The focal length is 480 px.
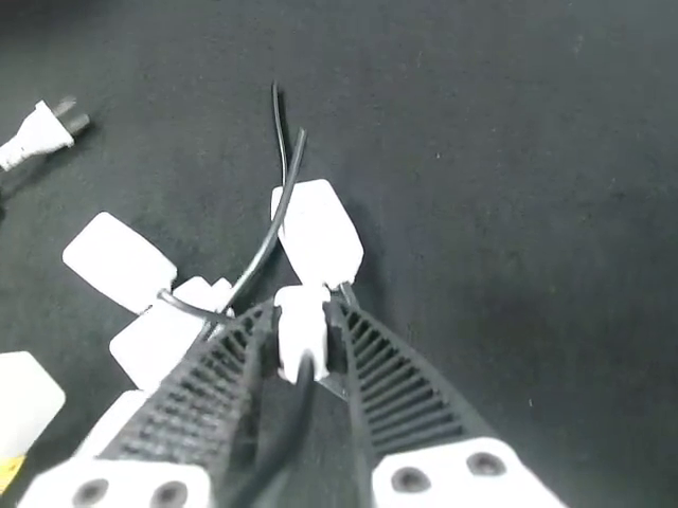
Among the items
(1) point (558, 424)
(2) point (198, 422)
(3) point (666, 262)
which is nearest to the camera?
(2) point (198, 422)

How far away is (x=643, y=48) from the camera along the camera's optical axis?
0.871 ft

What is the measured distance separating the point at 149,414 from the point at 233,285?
144 millimetres

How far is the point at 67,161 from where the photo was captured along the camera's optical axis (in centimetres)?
27.3

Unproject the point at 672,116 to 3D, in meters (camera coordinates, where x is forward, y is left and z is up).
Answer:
(0.247, -0.175, 0.067)

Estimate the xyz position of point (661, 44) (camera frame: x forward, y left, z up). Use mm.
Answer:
(265, -182, 112)

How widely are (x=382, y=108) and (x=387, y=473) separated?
0.730ft

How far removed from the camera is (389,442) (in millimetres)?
85

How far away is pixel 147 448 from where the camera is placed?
8.1 cm

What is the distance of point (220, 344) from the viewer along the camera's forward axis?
11.0cm

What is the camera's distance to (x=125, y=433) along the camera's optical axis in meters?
0.084

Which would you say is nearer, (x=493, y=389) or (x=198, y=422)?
(x=198, y=422)

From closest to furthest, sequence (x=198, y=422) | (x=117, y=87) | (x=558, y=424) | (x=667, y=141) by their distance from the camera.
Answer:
1. (x=198, y=422)
2. (x=558, y=424)
3. (x=667, y=141)
4. (x=117, y=87)

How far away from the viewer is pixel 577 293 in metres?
0.217

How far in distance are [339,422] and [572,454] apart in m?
0.094

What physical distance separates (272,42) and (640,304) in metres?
0.241

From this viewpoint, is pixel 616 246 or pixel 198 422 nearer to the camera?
pixel 198 422

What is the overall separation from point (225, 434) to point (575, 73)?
0.267 meters

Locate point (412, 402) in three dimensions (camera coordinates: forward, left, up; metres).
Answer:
(0.093, -0.015, -0.030)

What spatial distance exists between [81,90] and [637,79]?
1.041 feet

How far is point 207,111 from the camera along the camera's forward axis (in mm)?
277

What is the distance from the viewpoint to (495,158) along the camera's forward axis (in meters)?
0.248

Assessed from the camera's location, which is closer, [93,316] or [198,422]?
[198,422]
